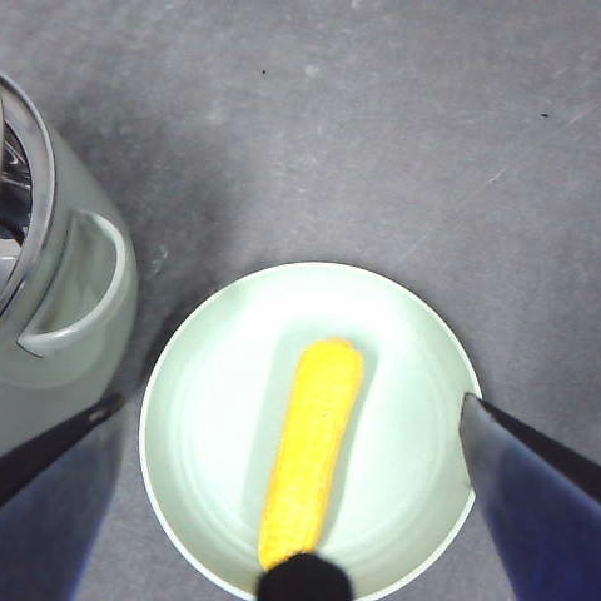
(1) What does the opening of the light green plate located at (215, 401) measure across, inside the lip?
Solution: ~0.187m
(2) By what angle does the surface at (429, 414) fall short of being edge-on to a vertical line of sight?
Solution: ~80°
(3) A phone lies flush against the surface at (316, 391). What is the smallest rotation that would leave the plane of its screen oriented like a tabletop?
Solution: ~3°
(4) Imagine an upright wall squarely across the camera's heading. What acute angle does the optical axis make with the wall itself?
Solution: ~24°
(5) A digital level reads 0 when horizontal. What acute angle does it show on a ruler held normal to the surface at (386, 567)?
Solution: ~42°
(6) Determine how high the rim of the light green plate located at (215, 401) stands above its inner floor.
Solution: ~0.022m
